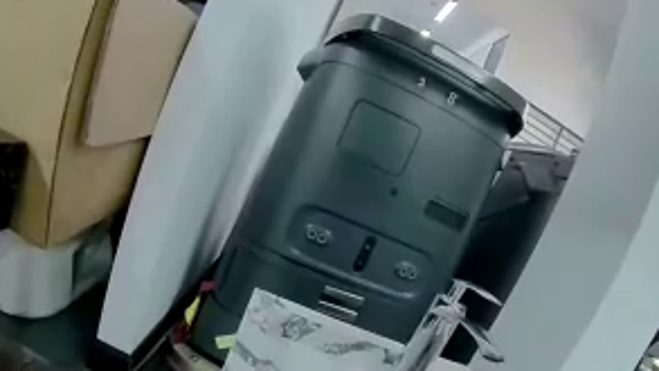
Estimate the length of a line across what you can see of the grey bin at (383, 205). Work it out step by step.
Actual size ≈ 53.3 cm
Edges: (259, 172), (463, 257)
Size in the image = √((463 - 259)² + (257 - 172)²) = 221 px
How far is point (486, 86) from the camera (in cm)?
65.6
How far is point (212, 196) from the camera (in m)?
0.92
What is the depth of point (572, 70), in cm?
395.6
